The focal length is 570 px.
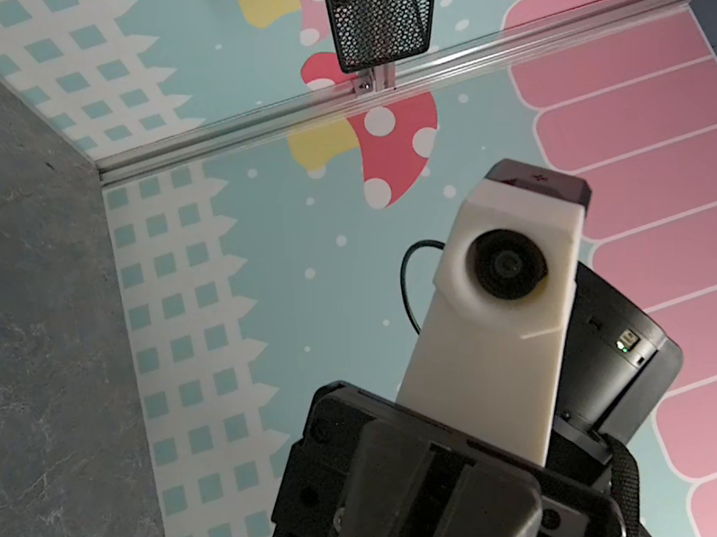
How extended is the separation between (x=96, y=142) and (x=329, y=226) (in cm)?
35.6

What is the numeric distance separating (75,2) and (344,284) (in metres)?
0.462

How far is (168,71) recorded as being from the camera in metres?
0.732

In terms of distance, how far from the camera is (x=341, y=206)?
866 millimetres

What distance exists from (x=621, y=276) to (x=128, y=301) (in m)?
0.716

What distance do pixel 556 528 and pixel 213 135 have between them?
2.635 ft

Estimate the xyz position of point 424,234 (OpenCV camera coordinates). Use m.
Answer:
(0.098, -0.048, 0.852)

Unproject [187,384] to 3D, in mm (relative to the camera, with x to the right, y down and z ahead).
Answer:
(-239, 151, 798)

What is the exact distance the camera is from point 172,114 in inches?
32.31

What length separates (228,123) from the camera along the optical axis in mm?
875

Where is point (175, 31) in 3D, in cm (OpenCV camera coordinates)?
(-21.7, -26.4, 67.4)

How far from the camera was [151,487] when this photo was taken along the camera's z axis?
0.678 metres

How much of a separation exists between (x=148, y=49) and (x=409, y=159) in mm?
395

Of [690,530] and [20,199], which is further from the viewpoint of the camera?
[690,530]

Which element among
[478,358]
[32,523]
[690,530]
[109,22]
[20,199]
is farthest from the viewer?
[690,530]

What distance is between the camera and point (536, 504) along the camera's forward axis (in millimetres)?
147

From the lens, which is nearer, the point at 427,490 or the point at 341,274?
the point at 427,490

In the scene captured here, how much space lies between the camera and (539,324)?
0.511 ft

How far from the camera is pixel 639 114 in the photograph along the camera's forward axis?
2.931 ft

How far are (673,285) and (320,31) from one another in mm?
596

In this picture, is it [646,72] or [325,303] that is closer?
[325,303]

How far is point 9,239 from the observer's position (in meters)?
0.531

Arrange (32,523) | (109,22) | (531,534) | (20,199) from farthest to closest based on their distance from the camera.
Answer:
(109,22) → (20,199) → (32,523) → (531,534)
